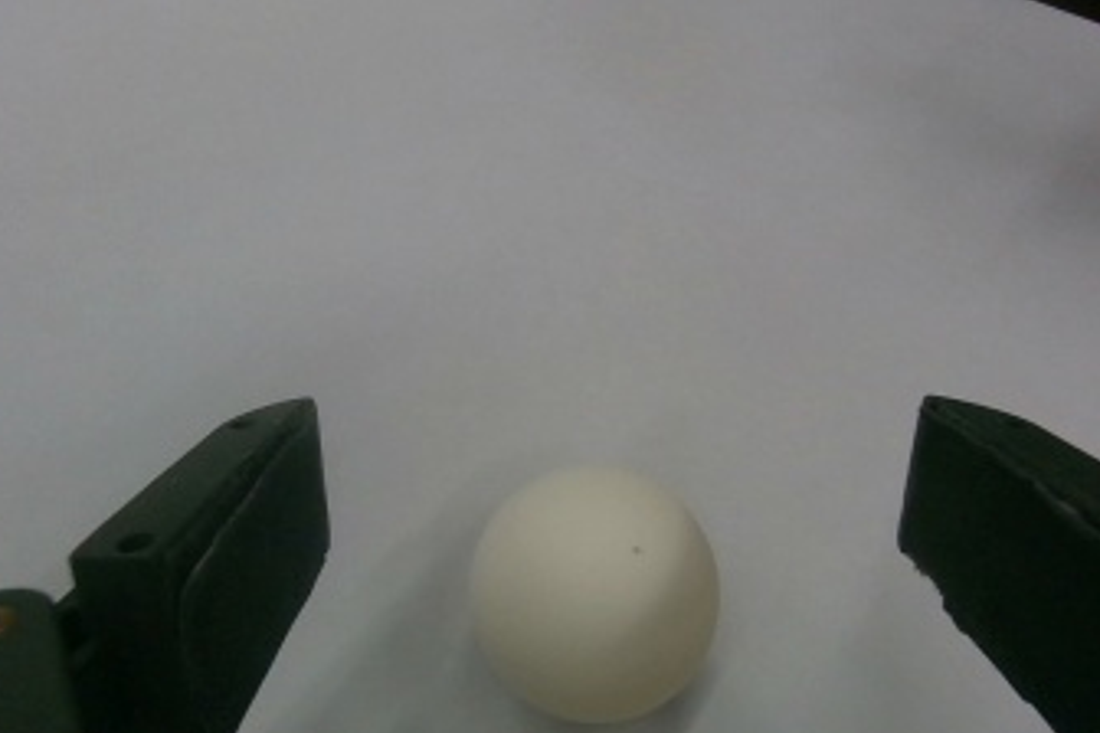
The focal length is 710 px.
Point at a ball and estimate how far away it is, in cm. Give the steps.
Position in the image: (594, 593)
Edges: (594, 466), (594, 721)
Apparent size = 721 − 466 = 255 px
Real size ≈ 3.8 cm
Depth = focal length × real size ÷ apparent size = 710 × 3.8 ÷ 255 = 10.6 cm
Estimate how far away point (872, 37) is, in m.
0.333
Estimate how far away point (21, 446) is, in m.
0.140
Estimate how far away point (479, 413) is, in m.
0.161
